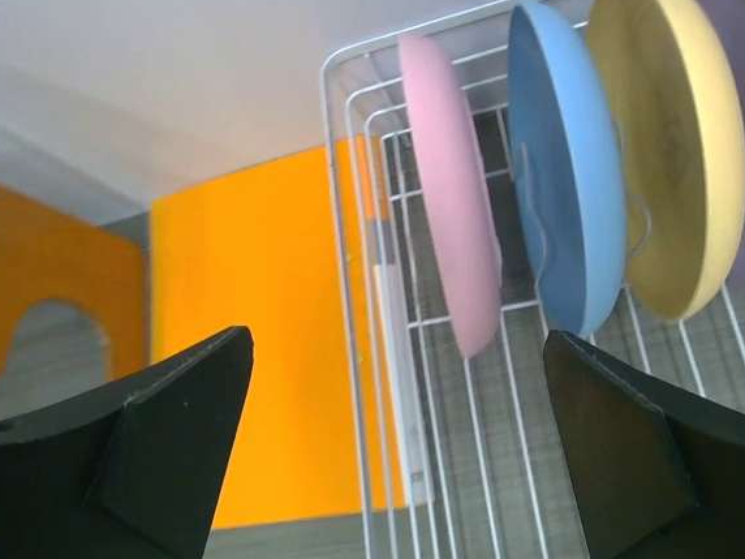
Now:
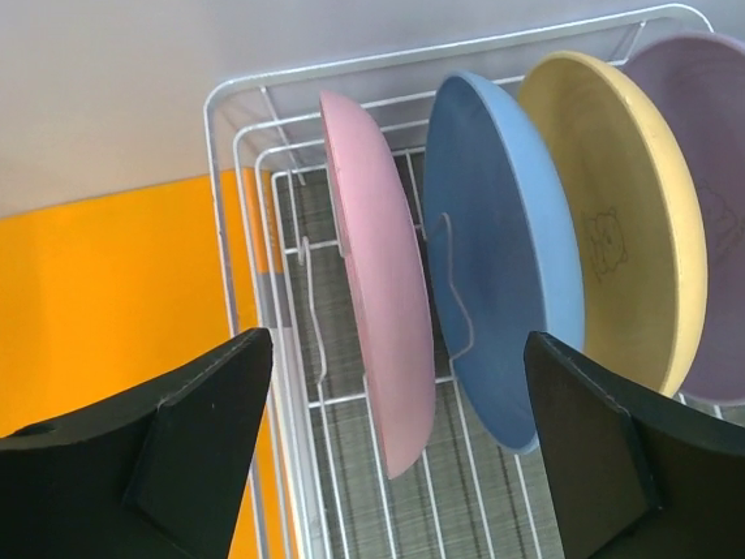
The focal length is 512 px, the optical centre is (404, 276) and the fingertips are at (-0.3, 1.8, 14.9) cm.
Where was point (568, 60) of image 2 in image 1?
out of view
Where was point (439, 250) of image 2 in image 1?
[521, 181]
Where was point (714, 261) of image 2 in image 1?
out of view
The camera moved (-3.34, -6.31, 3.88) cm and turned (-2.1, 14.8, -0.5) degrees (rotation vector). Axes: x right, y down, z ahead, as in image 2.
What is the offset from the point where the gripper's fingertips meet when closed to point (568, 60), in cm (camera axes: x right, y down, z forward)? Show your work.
In image 1: out of view, so can't triangulate
Depth by eye ≈ 23.9 cm
Right of the camera = (x - centre x) · depth / focal length = (568 - 404) · 23.9 / 512 = 7.7 cm
Down from the camera = (y - centre y) · depth / focal length = (60 - 276) · 23.9 / 512 = -10.1 cm
Offset = (right, down, depth) - fingertips = (7.7, -10.1, 23.9) - (-0.3, 1.8, 14.9) = (8.0, -11.9, 9.0) cm
If I closed now, would that point be between the fingertips? no
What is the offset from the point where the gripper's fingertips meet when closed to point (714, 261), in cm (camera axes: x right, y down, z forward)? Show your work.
In image 1: out of view, so can't triangulate
Depth by eye ≈ 27.3 cm
Right of the camera ≈ 16.7 cm
Down from the camera ≈ -0.8 cm
Offset = (right, down, depth) - fingertips = (16.7, -0.8, 27.3) - (-0.3, 1.8, 14.9) = (17.0, -2.6, 12.4) cm
If I closed now, would that point be between the fingertips? no
